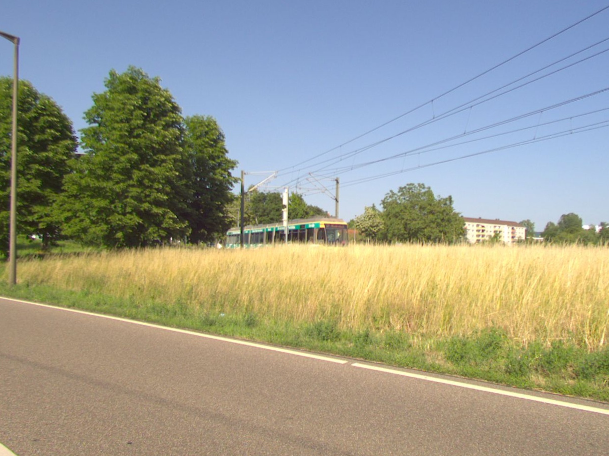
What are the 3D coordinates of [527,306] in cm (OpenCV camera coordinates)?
(344, 117, 760)

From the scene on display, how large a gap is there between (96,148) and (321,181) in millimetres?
22015

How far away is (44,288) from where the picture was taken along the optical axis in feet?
54.3

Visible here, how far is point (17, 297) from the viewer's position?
1456cm

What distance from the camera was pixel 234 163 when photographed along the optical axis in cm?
3483

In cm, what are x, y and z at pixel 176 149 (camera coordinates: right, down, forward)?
(-717, -428, 2778)

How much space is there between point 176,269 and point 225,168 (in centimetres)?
2035

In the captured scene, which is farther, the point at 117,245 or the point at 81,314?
the point at 117,245

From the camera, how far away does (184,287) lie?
41.2 ft

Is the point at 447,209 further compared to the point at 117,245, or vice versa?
the point at 447,209

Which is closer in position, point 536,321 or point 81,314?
point 536,321

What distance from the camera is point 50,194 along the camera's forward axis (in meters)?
29.1

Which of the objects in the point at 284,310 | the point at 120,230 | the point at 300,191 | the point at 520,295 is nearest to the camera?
the point at 520,295

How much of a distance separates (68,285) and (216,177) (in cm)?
1816

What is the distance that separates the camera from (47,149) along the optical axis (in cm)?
2962

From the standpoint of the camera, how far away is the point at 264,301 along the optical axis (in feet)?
34.4

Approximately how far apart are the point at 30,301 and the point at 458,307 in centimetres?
1193

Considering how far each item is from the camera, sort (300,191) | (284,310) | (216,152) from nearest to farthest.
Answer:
(284,310), (216,152), (300,191)

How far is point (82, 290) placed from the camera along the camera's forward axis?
15422mm

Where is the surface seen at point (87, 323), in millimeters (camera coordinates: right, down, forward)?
(-4182, 1805, 9531)

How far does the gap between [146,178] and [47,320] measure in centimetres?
1675

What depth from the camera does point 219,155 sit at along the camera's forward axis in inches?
1351

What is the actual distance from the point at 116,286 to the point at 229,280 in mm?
3819
